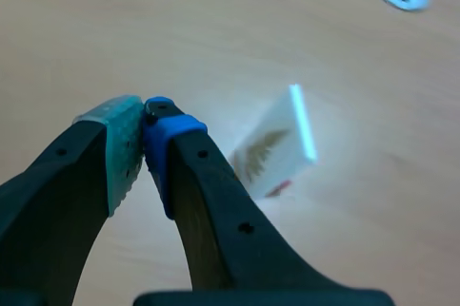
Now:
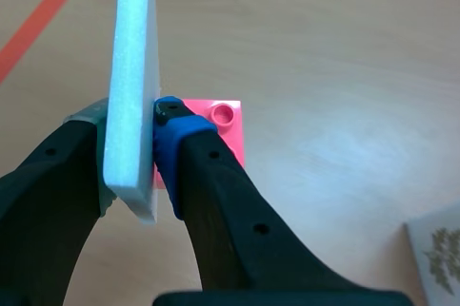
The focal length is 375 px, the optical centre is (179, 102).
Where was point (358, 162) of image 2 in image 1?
[212, 113]
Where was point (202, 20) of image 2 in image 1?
[108, 15]
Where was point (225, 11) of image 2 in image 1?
[126, 9]
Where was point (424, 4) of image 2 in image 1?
[268, 9]
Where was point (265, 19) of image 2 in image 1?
[155, 15]
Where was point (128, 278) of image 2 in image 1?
hidden
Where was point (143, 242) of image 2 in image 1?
hidden
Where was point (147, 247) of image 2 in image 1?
hidden
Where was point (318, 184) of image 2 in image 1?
hidden
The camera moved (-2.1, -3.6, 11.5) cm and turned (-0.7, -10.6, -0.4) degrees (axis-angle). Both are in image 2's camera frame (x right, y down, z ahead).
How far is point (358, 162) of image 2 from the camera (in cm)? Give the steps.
Same point in image 1: (212, 113)
Lens distortion: small
Corrected for the turn = (212, 113) rotated by (0.7, 10.6, 0.4) degrees = (284, 109)
Parallax in x = 284 − 358 = -74 px
Pixels from centre = 284 − 179 = 105 px
Depth = (focal length × move right − pixels from centre × move ahead) / parallax = (375 × (-2.1) − 105 × 11.5) / (-74) = (-787.5 − 1207.5) / (-74) = -1995 / (-74) = 27.0 cm
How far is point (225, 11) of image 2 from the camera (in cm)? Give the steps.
Same point in image 1: (126, 9)
Lens distortion: small
Corrected for the turn = (126, 9) rotated by (0.7, 10.6, 0.4) degrees = (196, 5)
Parallax in x = 196 − 225 = -29 px
Pixels from centre = 196 − 179 = 17 px
Depth = (focal length × move right − pixels from centre × move ahead) / parallax = (375 × (-2.1) − 17 × 11.5) / (-29) = (-787.5 − 195.5) / (-29) = -983 / (-29) = 33.9 cm
